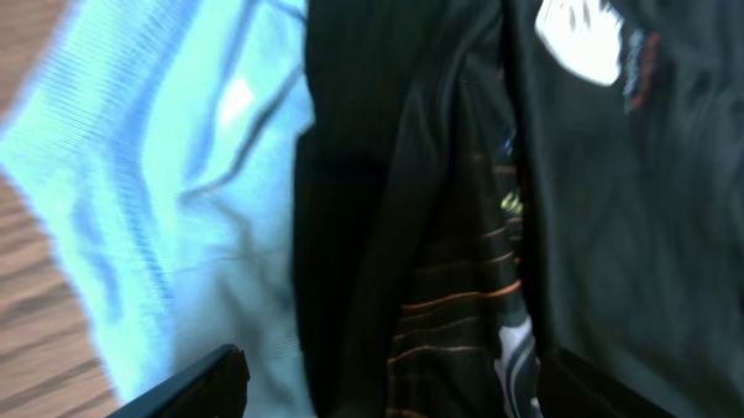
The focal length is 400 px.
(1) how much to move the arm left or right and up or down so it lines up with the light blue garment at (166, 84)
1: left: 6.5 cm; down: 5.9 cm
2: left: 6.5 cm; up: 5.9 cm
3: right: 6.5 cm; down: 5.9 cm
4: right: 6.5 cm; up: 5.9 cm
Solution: 2
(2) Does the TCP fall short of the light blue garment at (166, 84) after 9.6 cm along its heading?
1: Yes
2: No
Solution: 2
